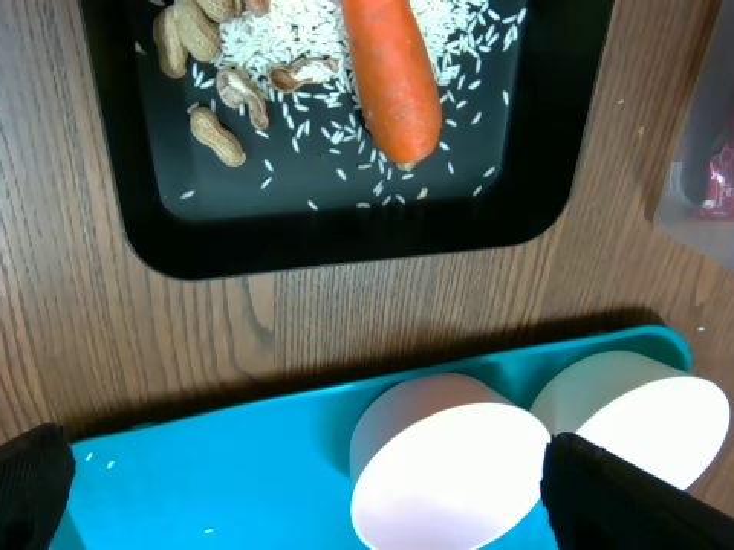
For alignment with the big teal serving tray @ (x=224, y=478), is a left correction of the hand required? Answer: Yes.
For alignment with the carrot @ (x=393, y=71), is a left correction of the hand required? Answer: No.
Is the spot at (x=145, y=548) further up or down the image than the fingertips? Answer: Down.
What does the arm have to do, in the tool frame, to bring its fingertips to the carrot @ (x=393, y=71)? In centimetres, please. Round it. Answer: 3 centimetres to the right / 6 centimetres up / 13 centimetres forward.
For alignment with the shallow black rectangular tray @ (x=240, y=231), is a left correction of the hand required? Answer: Yes.
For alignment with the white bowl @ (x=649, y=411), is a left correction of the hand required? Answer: No.
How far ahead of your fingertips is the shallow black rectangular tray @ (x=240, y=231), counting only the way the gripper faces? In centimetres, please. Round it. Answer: 14 centimetres.
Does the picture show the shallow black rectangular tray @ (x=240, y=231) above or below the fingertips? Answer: Above.
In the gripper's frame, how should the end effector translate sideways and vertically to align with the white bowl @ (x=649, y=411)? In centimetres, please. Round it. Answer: 19 centimetres to the right / 12 centimetres down.
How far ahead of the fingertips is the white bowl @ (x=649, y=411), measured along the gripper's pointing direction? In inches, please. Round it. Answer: 6 inches.
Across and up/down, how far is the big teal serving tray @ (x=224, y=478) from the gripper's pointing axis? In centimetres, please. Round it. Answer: 5 centimetres to the left / 17 centimetres down.
